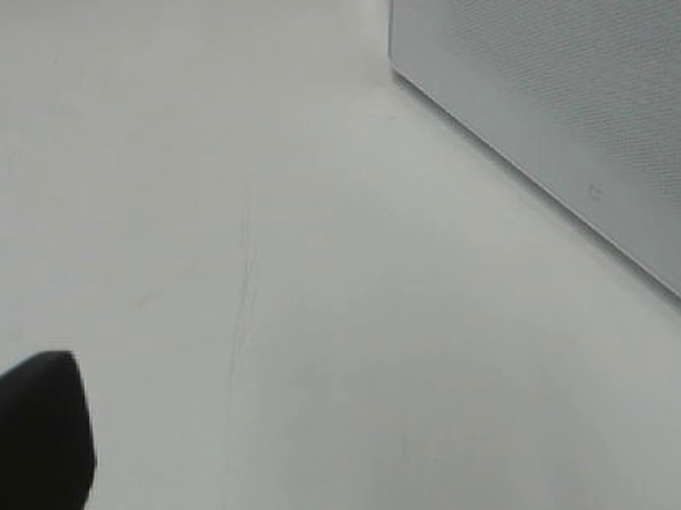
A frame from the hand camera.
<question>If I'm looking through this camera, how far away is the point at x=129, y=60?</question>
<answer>56.8 cm</answer>
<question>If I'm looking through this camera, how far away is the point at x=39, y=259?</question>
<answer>46.5 cm</answer>
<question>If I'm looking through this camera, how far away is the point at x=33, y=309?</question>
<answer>44.4 cm</answer>
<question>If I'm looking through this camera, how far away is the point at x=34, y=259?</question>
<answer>46.5 cm</answer>
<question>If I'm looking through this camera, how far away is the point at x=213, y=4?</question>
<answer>60.7 cm</answer>
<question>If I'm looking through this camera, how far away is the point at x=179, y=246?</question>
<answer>46.7 cm</answer>
